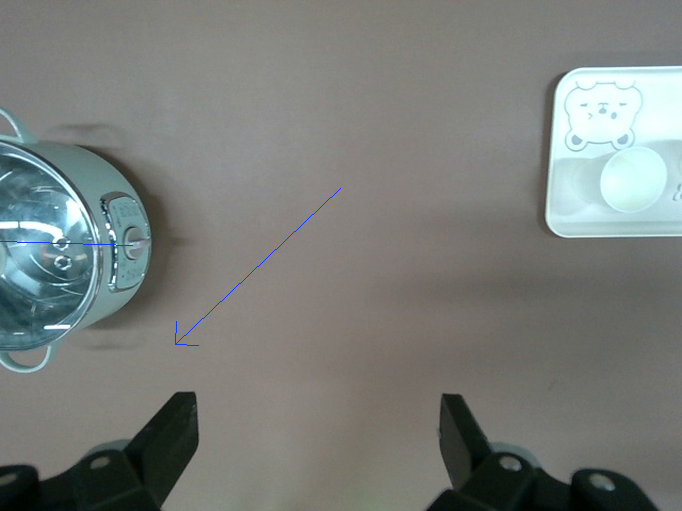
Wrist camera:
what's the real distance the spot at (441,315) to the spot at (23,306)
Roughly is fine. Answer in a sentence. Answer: Measured point to point, the spot at (441,315) and the spot at (23,306) are 545mm apart.
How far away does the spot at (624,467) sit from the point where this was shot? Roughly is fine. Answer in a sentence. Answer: The z-distance from the camera to the spot at (624,467) is 648mm.
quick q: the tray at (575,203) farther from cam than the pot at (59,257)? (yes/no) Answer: yes
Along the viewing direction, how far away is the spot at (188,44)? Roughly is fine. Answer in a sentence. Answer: The camera is separated from the spot at (188,44) by 538mm.
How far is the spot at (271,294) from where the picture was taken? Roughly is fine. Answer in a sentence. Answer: The spot at (271,294) has a depth from the camera of 600mm.
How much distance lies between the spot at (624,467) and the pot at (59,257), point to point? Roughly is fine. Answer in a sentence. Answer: The estimated distance from the pot at (59,257) to the spot at (624,467) is 869mm.
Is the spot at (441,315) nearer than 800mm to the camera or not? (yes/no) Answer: yes
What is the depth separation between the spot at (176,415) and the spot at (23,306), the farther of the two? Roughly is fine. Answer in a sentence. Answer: The difference in camera distance, the spot at (23,306) minus the spot at (176,415), is 370mm.
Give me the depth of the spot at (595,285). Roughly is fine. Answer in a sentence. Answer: From the lens, the spot at (595,285) is about 594mm away.
